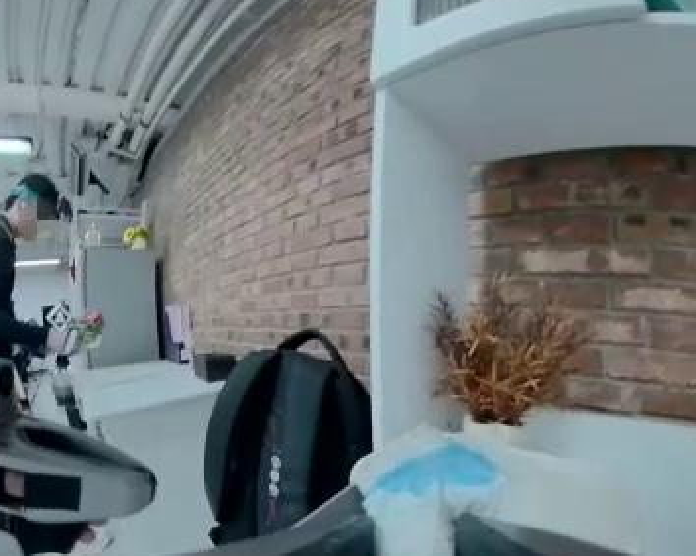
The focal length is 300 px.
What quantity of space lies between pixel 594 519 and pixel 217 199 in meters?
1.66

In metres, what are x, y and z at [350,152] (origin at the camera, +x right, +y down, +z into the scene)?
(0.000, -0.347, 0.841)

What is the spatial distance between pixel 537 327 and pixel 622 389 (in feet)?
0.61

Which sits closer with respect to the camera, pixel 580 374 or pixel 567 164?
pixel 580 374

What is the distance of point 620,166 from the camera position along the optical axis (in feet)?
1.26

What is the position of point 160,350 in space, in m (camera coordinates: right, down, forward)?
(-1.293, 0.419, 1.908)

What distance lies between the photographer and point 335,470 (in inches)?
14.90

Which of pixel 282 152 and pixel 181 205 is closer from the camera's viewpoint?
pixel 282 152

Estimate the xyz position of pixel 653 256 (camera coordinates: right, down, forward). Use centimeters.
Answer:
(47.4, -7.2, 33.2)

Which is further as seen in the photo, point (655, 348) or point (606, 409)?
point (606, 409)

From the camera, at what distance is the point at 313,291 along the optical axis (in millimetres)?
900

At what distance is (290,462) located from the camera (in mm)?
378

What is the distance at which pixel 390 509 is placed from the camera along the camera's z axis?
89 millimetres

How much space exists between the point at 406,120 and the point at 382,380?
0.33 m

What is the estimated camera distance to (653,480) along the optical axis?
0.21 metres

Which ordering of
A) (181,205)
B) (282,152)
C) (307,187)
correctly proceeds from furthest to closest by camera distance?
(181,205)
(282,152)
(307,187)

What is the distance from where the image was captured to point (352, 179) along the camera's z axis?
825 mm

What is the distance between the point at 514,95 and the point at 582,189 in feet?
0.76

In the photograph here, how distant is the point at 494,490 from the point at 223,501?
592 millimetres

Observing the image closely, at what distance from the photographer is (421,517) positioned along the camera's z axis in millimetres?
83

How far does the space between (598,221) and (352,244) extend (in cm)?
56.4

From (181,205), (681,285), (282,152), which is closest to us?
(681,285)

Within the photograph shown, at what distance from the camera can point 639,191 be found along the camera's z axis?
359mm
